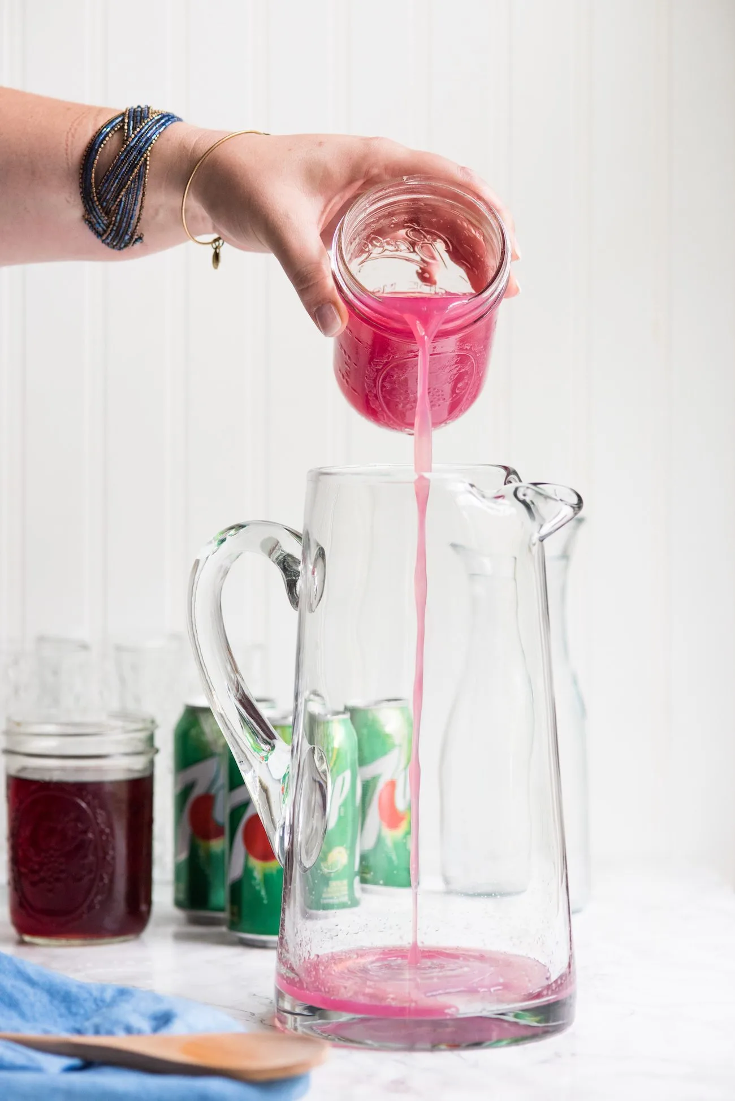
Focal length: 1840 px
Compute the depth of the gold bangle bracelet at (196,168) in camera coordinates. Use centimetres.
89.0 centimeters

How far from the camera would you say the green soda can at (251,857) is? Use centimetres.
92.3 centimeters

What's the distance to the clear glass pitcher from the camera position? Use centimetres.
79.9 centimeters

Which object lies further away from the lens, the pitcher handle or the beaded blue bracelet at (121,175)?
The beaded blue bracelet

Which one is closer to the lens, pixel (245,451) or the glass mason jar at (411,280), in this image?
The glass mason jar at (411,280)

